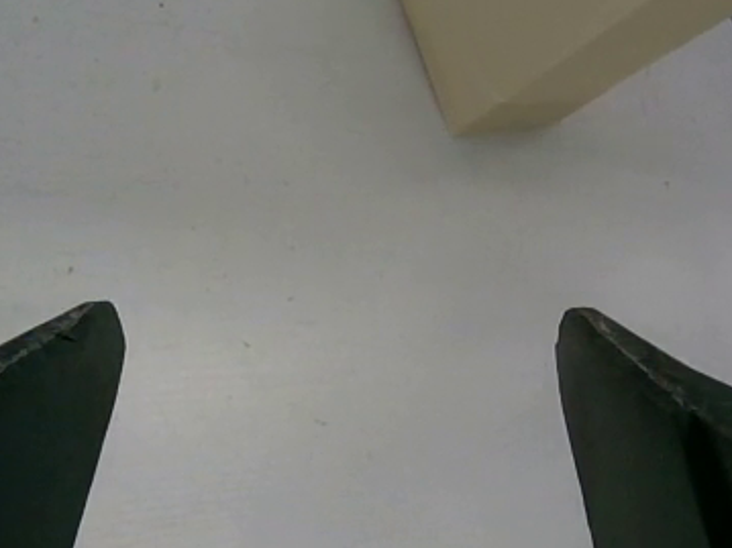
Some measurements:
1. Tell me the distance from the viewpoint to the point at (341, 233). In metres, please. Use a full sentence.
The camera's distance to the point at (341, 233) comes out to 0.468 m.
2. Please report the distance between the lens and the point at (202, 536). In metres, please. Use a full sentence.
The range from the camera to the point at (202, 536) is 0.376 m.
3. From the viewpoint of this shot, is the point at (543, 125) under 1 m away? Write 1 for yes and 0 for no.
1
